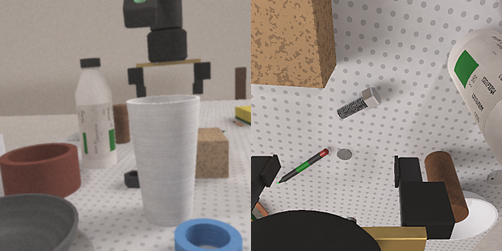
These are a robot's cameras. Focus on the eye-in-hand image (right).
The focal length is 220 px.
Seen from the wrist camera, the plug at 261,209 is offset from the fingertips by 161 mm left.
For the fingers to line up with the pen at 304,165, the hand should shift 72 mm left.
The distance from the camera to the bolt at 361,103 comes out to 210 mm.
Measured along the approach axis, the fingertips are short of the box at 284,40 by 45 mm.
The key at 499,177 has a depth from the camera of 298 mm.
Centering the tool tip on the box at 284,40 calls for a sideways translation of 34 mm left.
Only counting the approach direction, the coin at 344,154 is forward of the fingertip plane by 100 mm.
